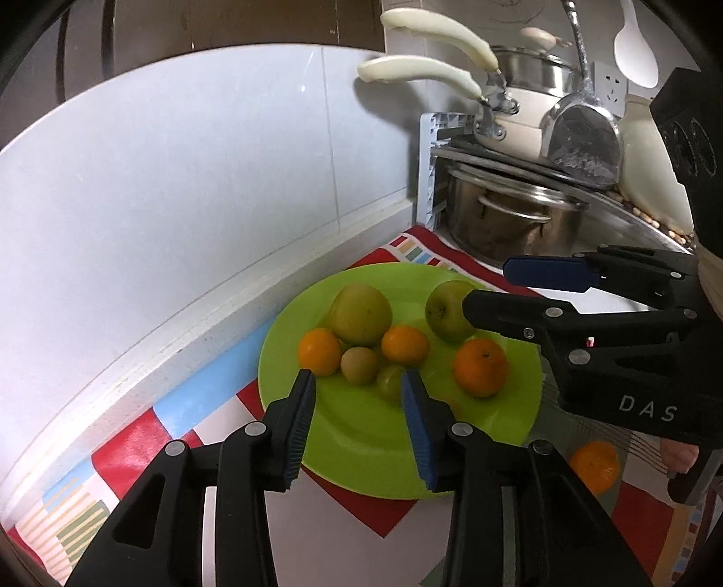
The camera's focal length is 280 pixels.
<question>The point at column 235, row 354 or the point at column 131, row 345, farther from camera?</question>
<answer>the point at column 235, row 354</answer>
<question>Is distance camera to the point at column 199, row 312 smaller than 30 centimeters? Reply YES or NO.</question>
<answer>YES</answer>
<question>Which sits in front relative to the camera, the point at column 305, row 470 or the point at column 585, row 234?</question>
<answer>the point at column 305, row 470</answer>
<question>Looking at this photo, what's the depth of the point at column 524, row 397? Roughly is fine.</question>
<answer>17 centimeters</answer>
<question>For this image, determine the depth of the point at column 483, row 388. Roughly is fine.</question>
<answer>17 centimeters</answer>
